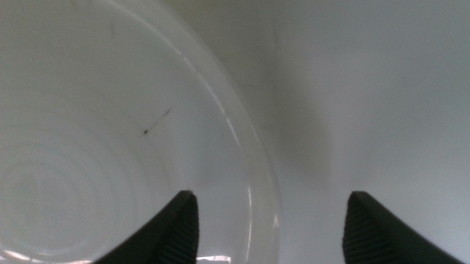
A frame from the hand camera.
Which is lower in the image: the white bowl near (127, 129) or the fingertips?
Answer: the fingertips
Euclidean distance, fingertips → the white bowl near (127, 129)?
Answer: 5.8cm
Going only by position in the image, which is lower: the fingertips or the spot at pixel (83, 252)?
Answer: the spot at pixel (83, 252)
